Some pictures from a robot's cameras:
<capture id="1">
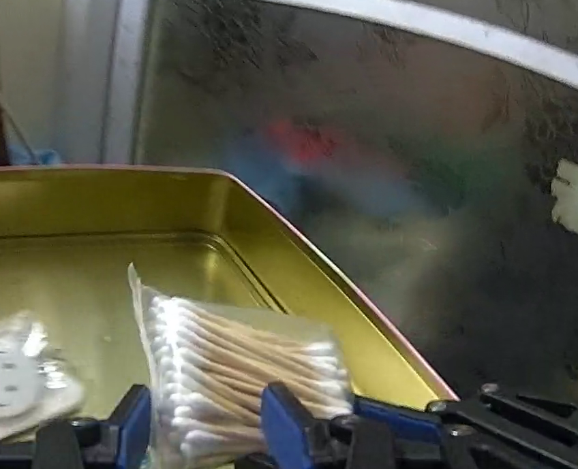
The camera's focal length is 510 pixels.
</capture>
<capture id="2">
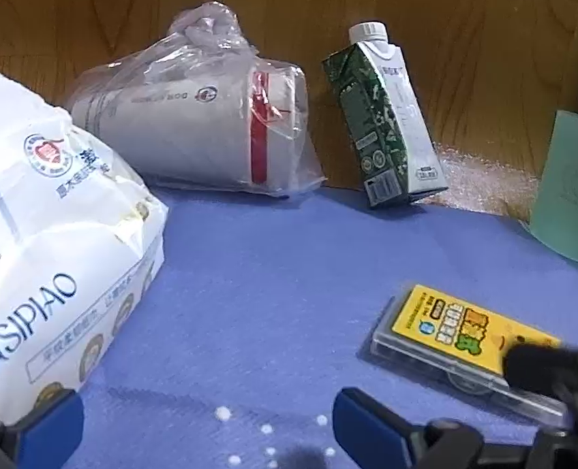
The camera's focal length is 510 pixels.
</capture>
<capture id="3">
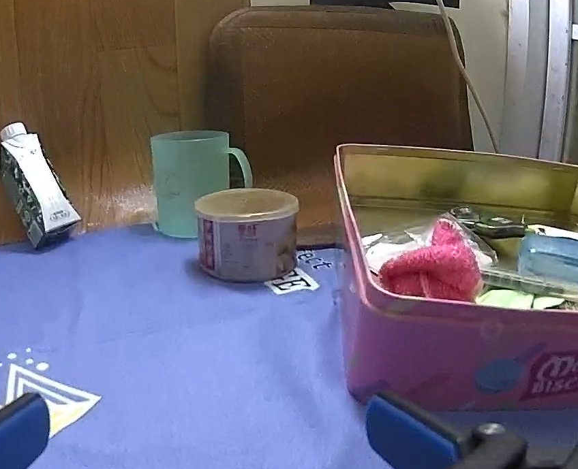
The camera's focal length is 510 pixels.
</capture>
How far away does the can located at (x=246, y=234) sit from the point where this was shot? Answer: ~37.4 centimeters.
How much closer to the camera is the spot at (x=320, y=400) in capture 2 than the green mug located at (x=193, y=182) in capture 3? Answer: 30.0 centimeters.
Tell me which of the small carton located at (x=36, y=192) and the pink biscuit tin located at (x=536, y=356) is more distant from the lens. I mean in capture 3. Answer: The small carton.
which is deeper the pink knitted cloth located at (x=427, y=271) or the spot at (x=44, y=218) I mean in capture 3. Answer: The spot at (x=44, y=218).
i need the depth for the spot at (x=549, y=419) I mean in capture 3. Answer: ~24.9 centimeters.
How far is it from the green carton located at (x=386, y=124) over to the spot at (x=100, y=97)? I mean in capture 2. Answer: ~18.6 centimeters.
